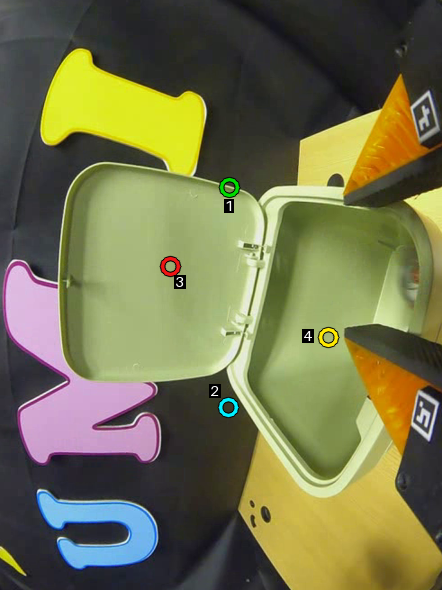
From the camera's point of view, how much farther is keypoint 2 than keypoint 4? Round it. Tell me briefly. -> Keypoint 2 is farther by 8 in.
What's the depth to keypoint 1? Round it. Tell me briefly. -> About 9 in.
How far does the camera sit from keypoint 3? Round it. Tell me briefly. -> I'd estimate 10 in.
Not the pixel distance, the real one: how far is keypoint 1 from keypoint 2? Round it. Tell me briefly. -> Just about 18 in.
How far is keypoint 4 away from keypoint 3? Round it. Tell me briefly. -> Estimated: 10 in.
